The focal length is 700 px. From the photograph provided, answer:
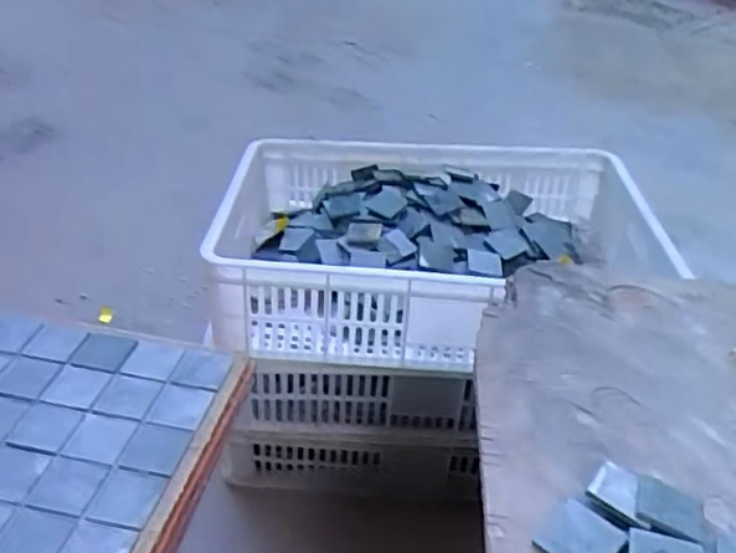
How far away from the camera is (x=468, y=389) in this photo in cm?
99.7

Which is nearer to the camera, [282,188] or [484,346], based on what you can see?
[484,346]

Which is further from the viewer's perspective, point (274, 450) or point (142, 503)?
point (274, 450)

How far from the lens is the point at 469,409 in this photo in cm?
103.5

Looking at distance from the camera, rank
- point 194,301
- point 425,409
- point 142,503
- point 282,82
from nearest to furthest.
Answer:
1. point 142,503
2. point 425,409
3. point 194,301
4. point 282,82

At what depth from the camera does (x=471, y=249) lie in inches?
41.86

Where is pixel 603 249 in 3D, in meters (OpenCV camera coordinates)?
(0.387, -0.045, 1.143)

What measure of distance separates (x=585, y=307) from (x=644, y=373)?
0.354 feet

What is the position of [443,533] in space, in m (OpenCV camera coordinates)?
(0.119, 0.402, 1.097)

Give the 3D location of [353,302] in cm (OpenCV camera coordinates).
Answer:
(-1.9, 3.4, 90.3)

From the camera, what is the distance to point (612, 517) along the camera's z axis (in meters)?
0.526

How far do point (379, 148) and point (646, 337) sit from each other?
0.560m

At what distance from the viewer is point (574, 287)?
2.546 feet

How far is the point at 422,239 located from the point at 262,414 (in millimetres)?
352

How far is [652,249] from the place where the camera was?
106.0 centimetres

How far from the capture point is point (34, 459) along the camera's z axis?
620mm

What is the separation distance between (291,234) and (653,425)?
0.651 metres

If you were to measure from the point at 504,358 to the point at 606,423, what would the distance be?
0.111 meters

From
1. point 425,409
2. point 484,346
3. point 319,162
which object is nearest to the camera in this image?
point 484,346

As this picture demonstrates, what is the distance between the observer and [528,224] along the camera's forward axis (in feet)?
3.819

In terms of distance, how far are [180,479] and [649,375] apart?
447 millimetres

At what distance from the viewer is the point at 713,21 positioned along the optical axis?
254.6 cm

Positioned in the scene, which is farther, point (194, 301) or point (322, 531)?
point (194, 301)
